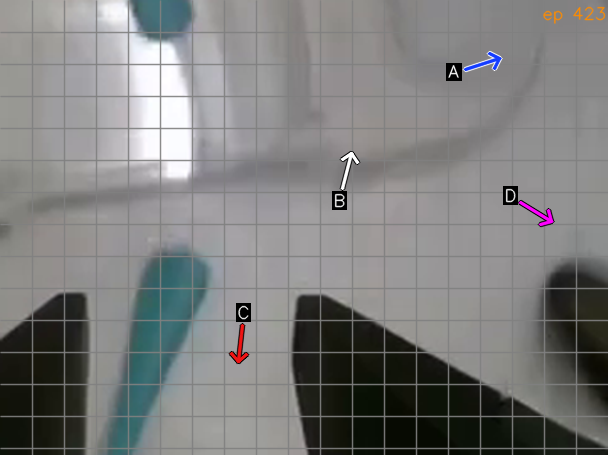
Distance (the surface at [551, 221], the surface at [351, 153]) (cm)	8
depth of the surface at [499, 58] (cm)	32
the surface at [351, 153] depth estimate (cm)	30
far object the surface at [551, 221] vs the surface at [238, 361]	surface at [551, 221]
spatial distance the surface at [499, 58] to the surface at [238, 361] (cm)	15
